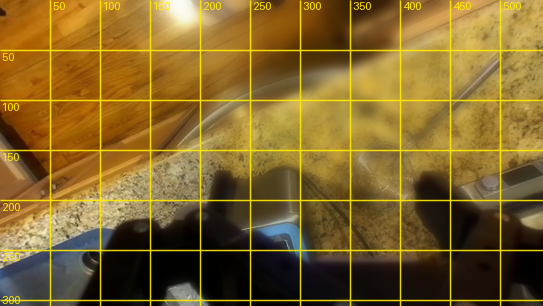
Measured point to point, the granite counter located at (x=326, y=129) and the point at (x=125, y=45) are 1.28 m apart.
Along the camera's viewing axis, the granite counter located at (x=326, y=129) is 0.73 m out.
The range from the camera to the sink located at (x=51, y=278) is 1.24 m.
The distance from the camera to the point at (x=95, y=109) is 1.74 m.
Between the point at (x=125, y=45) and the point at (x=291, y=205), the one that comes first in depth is the point at (x=291, y=205).
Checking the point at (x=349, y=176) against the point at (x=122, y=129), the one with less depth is the point at (x=349, y=176).
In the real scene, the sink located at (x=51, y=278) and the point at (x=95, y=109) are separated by 0.86 m, point to point.
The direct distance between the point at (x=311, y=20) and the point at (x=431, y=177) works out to 1.52 m.
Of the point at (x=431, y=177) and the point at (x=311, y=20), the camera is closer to the point at (x=431, y=177).
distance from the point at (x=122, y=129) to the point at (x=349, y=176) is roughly 1.41 m
